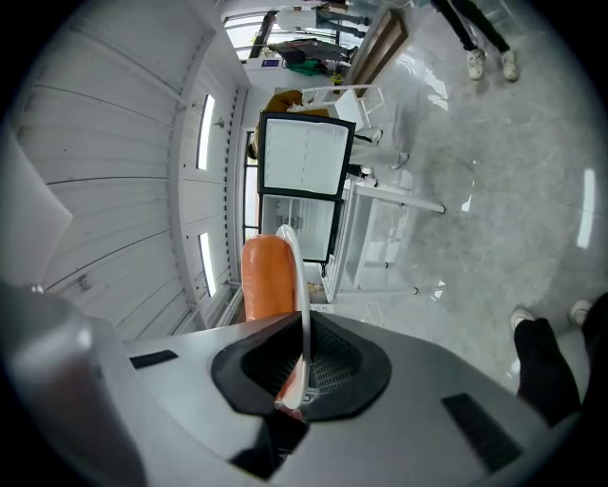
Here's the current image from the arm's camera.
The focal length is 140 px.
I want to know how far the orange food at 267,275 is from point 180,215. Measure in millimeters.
I get 2327 mm.

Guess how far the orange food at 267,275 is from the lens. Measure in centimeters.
Its depth is about 12.2 cm.

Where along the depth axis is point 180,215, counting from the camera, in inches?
I'd estimate 63.8 in.

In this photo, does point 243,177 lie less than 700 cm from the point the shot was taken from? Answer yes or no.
yes

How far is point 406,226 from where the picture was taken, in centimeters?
121.3 cm or so.

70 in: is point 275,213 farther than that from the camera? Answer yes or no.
no

